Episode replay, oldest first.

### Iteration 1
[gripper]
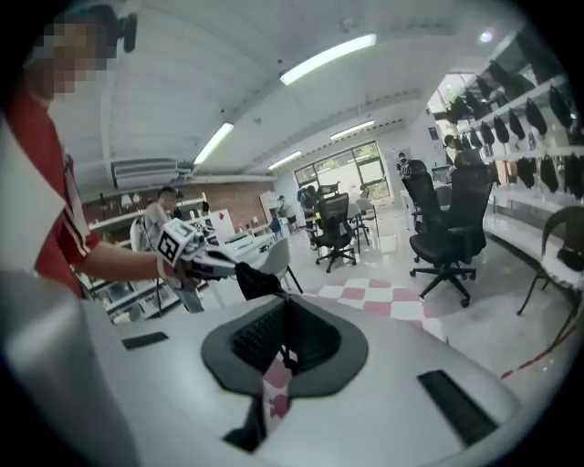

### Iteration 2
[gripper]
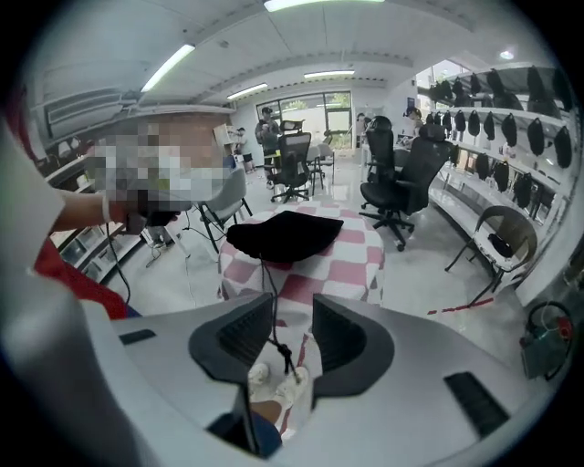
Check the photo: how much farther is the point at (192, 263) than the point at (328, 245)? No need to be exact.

About 1.0 meters

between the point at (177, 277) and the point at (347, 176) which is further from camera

The point at (347, 176)

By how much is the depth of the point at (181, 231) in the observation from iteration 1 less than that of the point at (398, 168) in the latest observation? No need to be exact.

1.4 meters

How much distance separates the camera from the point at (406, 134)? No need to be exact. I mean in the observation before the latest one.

About 3.2 meters

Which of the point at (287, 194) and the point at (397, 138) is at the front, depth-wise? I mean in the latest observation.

The point at (287, 194)

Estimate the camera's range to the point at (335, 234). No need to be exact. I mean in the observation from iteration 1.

About 1.8 meters

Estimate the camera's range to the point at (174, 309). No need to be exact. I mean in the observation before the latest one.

About 1.8 meters

